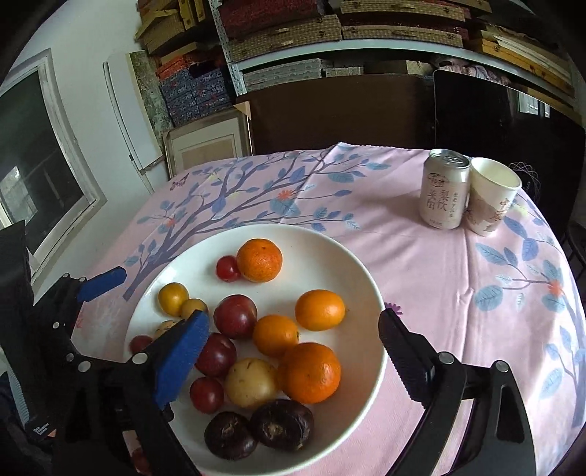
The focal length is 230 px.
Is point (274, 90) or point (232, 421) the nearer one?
point (232, 421)

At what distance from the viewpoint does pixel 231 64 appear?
2.681 feet

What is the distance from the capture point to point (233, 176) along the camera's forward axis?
0.463 meters

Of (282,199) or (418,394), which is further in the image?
(282,199)

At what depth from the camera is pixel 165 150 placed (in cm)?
124.4

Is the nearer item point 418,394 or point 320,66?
point 418,394

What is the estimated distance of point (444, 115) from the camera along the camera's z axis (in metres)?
0.627

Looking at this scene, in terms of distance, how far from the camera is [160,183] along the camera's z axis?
129.2 centimetres

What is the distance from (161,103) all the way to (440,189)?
166.3 cm

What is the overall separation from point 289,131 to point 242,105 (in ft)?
0.911

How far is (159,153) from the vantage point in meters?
1.216

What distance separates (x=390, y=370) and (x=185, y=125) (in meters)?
1.436

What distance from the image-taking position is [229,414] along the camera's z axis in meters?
0.131

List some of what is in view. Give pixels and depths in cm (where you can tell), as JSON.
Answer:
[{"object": "pale yellow fruit", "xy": [250, 382], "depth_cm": 13.5}, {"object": "pink tablecloth", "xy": [440, 274], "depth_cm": 20.3}, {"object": "paper cup", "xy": [491, 195]}, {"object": "large orange", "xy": [308, 371], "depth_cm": 13.0}, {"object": "can", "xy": [444, 188], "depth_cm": 20.8}]

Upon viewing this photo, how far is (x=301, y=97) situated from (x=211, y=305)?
3.252ft

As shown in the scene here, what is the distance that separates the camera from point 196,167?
583mm

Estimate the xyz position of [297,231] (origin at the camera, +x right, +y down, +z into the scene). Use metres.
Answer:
(0.003, -0.020, 0.246)

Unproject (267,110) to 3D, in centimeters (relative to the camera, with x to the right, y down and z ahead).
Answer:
(-13.2, -68.0, 94.8)
